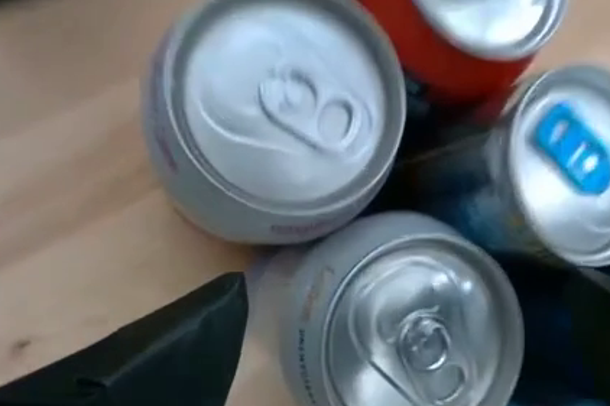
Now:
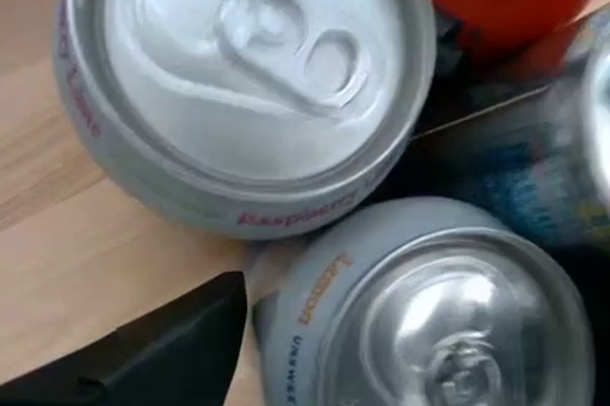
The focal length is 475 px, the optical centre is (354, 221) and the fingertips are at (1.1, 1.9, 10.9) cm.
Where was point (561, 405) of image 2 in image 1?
[502, 359]
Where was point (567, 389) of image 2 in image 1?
[505, 348]
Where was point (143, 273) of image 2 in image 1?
[167, 276]
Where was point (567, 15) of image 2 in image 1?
[508, 77]
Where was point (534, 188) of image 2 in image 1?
[479, 207]
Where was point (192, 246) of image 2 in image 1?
[209, 254]
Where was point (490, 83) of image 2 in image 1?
[453, 125]
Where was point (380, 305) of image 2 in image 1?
[362, 292]
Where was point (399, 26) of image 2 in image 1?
[381, 95]
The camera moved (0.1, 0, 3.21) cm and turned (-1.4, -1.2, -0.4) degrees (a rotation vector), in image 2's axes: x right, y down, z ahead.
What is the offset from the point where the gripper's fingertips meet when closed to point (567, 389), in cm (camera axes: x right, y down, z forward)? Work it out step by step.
Match in image 1: (505, 348)
Lens distortion: small
Corrected for the turn = (505, 348) rotated by (1.4, 1.2, 0.4) degrees = (514, 338)
Shift in x = 514 - 567 = -53 px
Pixels from centre = 514 - 354 = 160 px
Depth = (focal length × move right - pixels from centre × move ahead) / shift = (475 × 0.1 - 160 × 3.21) / (-53) = (47.5 - 513.6) / (-53) = -466.1 / (-53) = 8.8 cm
Right of the camera = (x - centre x) × depth / focal length = (567 - 354) × 8.8 / 475 = 3.9 cm
Down from the camera = (y - centre y) × depth / focal length = (389 - 221) × 8.8 / 475 = 3.1 cm
Offset = (right, down, depth) - fingertips = (3.9, 3.1, 8.8) - (1.1, 1.9, 10.9) = (2.8, 1.2, -2.1) cm
Is that point where the fingertips would close? maybe
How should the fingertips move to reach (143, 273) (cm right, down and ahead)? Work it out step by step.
Match in image 1: (167, 276)
Lens distortion: small
Corrected for the turn = (167, 276) rotated by (1.4, 1.2, 0.4) degrees = (179, 263)
Shift in x = 179 - 143 = 36 px
Pixels from centre = 179 - 354 = -175 px
Depth = (focal length × move right - pixels from centre × move ahead) / shift = (475 × 0.1 - (-175) × 3.21) / 36 = (47.5 - (-561.75)) / 36 = 609.25 / 36 = 16.9 cm
Right of the camera = (x - centre x) × depth / focal length = (143 - 354) × 16.9 / 475 = -7.5 cm
Down from the camera = (y - centre y) × depth / focal length = (273 - 221) × 16.9 / 475 = 1.9 cm
Offset = (right, down, depth) - fingertips = (-7.5, 1.9, 16.9) - (1.1, 1.9, 10.9) = (-8.6, 0.0, 6.0) cm
Is that point where the fingertips would close? no
